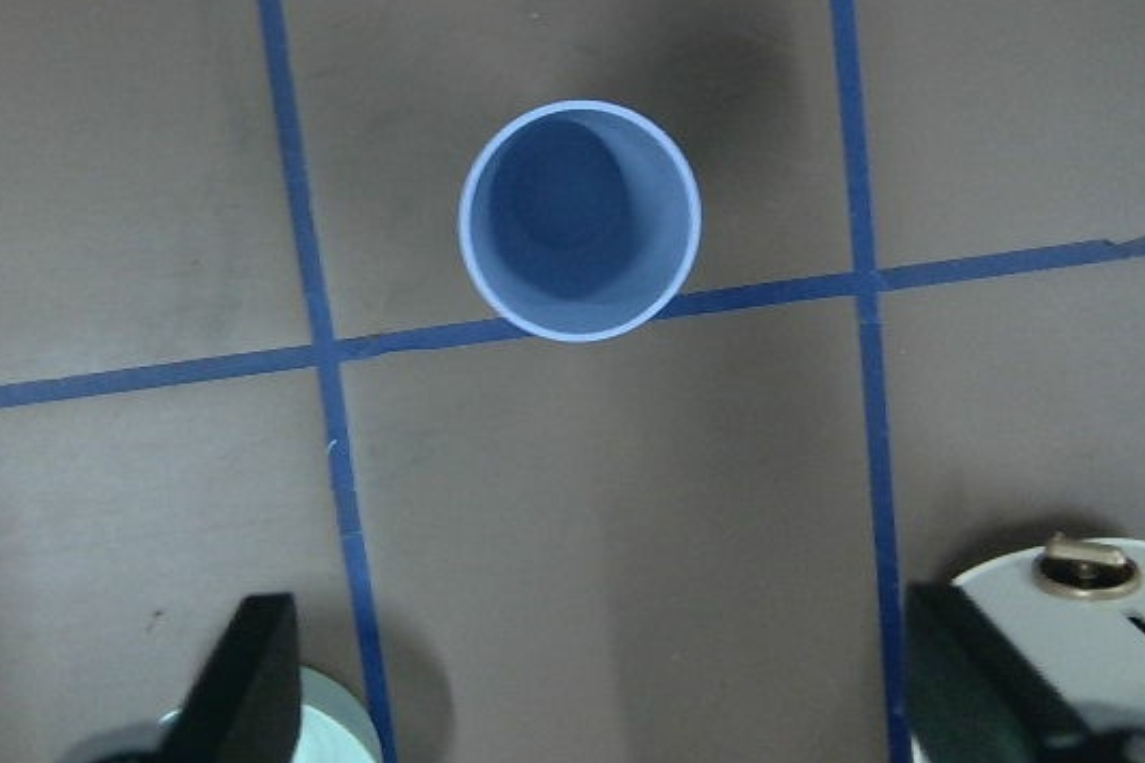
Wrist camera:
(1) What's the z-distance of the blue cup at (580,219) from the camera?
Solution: 0.429 metres
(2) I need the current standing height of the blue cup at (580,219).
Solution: 0.099 metres
